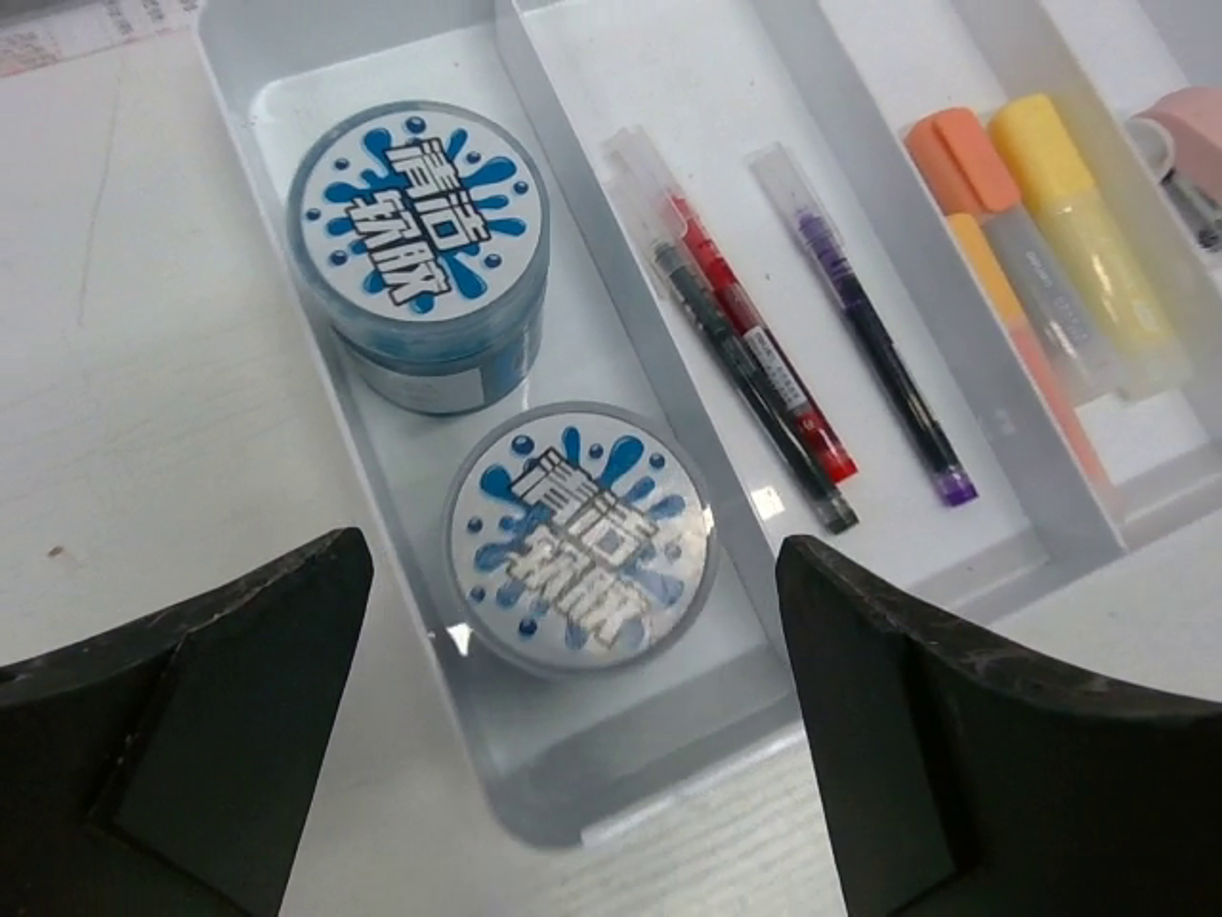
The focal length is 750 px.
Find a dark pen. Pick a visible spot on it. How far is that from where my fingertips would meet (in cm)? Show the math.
Where the fingertips would meet: at (569, 550), depth ≈ 14.9 cm
Dark pen: at (646, 230), depth ≈ 25.2 cm
Forward = object depth − fingertip depth = 25.2 − 14.9 = 10.3 cm
Right of the fingertips ≈ 2.2 cm
Down from the fingertips ≈ -9.6 cm
Straight-line distance = √(forward² + right² + down²) = √(10.3² + 2.2² + (-9.6)²) = 14.3 cm
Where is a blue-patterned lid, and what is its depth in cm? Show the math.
Pixel: (579, 530)
Opposite edges: (563, 406), (596, 670)
Size in pixels = √((596 − 563)² + (670 − 406)²) = 266 px
Physical size ≈ 6.0 cm
Distance = focal length × physical size / size in pixels = 750 × 6.0 / 266 = 16.9 cm
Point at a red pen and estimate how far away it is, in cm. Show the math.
Pixel: (634, 148)
Opposite edges: (622, 131), (845, 478)
Size in pixels = √((845 − 622)² + (478 − 131)²) = 412 px
Physical size ≈ 14.2 cm
Distance = focal length × physical size / size in pixels = 750 × 14.2 / 412 = 25.8 cm
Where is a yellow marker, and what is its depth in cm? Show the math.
Pixel: (1066, 205)
Opposite edges: (1014, 102), (1165, 389)
Size in pixels = √((1165 − 1014)² + (389 − 102)²) = 324 px
Physical size ≈ 11.7 cm
Distance = focal length × physical size / size in pixels = 750 × 11.7 / 324 = 27.1 cm
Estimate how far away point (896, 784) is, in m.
0.09
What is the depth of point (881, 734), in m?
0.10
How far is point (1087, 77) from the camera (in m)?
0.26
